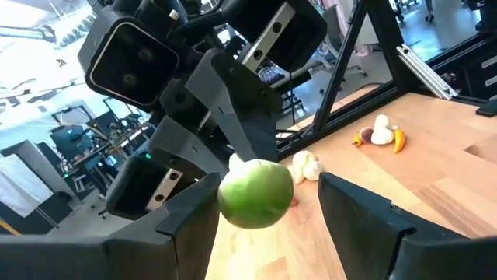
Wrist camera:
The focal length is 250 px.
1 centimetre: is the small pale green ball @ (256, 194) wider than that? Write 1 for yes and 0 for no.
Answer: 1
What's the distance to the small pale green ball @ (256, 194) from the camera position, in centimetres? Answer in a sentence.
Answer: The camera is separated from the small pale green ball @ (256, 194) by 9.0 centimetres.
